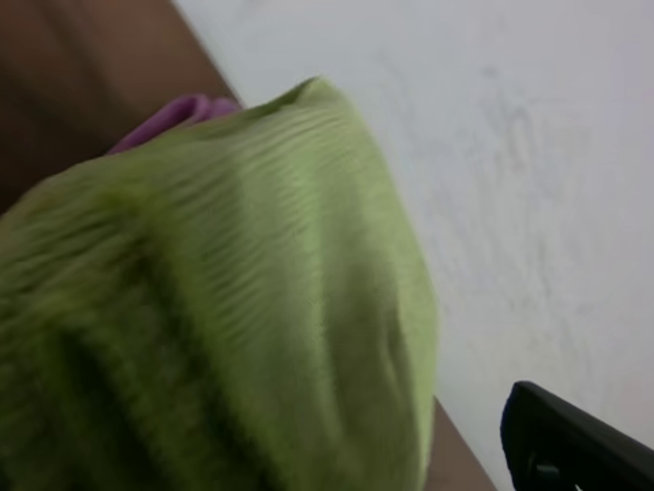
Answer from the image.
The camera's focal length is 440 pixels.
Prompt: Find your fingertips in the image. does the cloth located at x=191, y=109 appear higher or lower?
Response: Higher

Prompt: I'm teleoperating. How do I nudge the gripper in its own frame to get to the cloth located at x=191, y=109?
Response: 5.5 centimeters to the left; 3.4 centimeters up; 17.1 centimeters forward

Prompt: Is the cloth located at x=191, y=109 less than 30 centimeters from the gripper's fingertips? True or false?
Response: True

